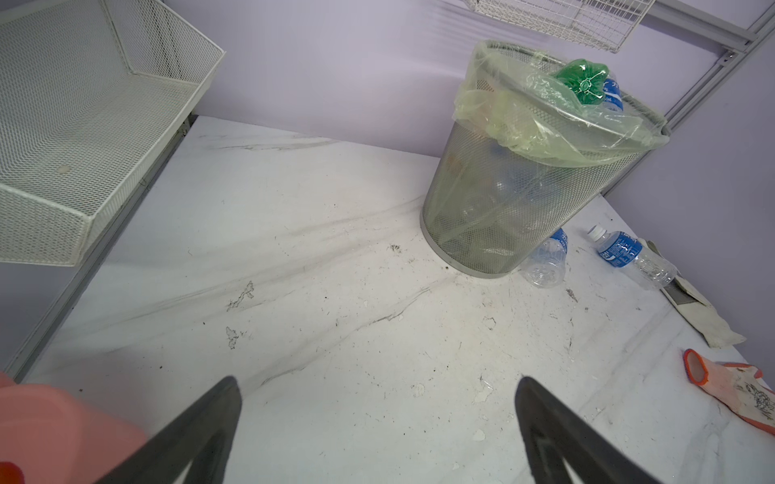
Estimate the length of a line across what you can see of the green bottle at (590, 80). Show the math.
True size ~ 5.7 cm
Endpoints: (570, 61), (604, 94)
Apparent size = sqrt((604 - 570)**2 + (94 - 61)**2) = 47 px
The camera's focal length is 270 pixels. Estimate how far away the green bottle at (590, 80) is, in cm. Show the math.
Depth = focal length * true size / apparent size = 270 * 5.7 / 47 = 32.7 cm
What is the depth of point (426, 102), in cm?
64.7
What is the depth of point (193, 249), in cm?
39.7
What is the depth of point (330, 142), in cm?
65.5
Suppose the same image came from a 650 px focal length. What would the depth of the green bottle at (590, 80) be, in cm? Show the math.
Depth = focal length * true size / apparent size = 650 * 5.7 / 47 = 78.8 cm
